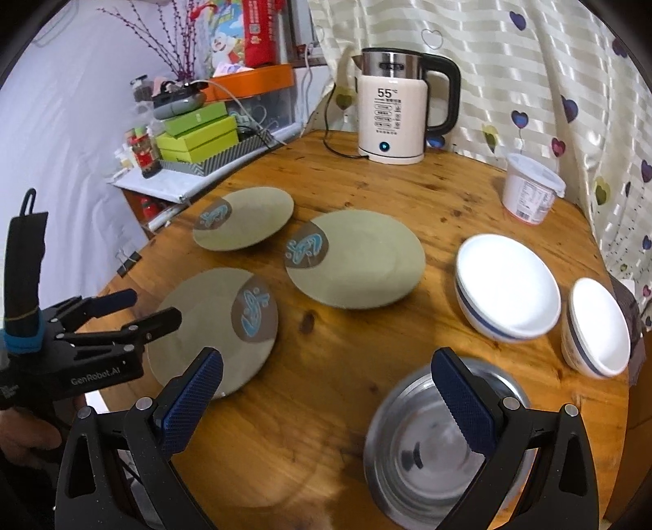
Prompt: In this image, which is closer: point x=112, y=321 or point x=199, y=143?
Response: point x=112, y=321

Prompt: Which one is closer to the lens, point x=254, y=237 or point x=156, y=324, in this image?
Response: point x=156, y=324

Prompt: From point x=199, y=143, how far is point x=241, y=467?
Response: 60.8 centimeters

